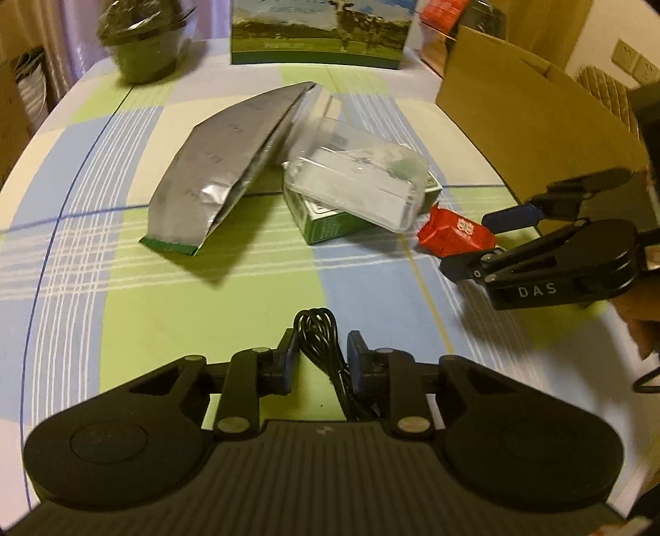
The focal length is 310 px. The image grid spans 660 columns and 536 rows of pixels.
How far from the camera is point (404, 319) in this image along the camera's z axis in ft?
0.622

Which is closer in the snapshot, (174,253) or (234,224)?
(174,253)

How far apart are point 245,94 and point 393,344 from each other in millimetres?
317

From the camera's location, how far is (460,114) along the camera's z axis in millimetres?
336

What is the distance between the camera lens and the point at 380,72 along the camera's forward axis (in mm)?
411

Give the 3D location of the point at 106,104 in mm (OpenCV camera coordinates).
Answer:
(-289, -210, 288)

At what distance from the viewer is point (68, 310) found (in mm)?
154

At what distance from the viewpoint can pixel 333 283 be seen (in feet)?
0.648

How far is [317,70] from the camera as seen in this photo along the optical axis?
38.1 cm

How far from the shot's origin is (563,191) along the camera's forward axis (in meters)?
0.174

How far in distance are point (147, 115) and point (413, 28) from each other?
542 millimetres

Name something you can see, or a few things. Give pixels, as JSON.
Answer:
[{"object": "coiled black cable", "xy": [320, 330]}]

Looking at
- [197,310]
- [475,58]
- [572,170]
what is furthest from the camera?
[475,58]

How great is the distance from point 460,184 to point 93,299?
328 millimetres

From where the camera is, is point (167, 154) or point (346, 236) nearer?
point (346, 236)

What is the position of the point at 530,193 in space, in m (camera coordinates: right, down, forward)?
(0.210, -0.072, 0.261)

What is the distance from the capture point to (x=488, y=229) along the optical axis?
22.0cm

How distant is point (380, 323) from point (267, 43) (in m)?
0.404
